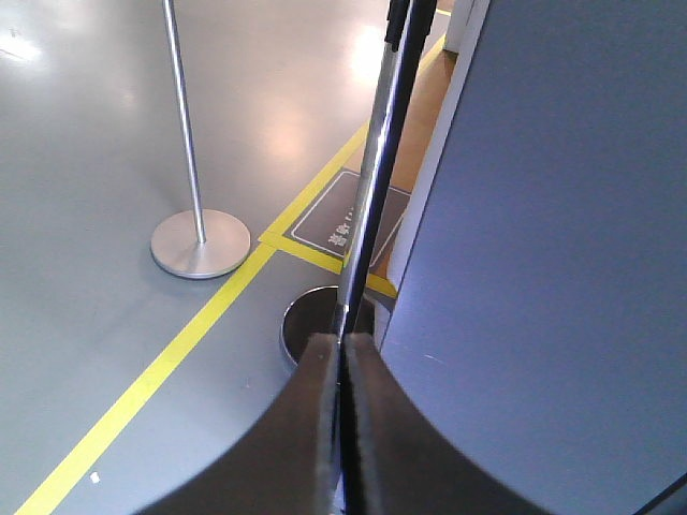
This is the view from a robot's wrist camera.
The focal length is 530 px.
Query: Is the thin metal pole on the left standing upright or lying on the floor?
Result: The thin metal pole is standing upright on its base.
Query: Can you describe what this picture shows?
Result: A grey floor with yellow lines is seen from above, with a thin metal pole on a round base at the left, a shiny pole and a round black object in the middle, and a large blue-grey panel on the right.
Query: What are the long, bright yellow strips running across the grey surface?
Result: Yellow floor marking lines
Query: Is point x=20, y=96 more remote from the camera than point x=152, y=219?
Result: yes
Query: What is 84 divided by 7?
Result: 12
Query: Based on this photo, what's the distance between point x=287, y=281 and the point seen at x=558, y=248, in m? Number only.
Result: 1.06
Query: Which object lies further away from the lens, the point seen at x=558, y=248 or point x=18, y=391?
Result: point x=18, y=391
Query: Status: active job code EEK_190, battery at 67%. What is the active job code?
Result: EEK_190
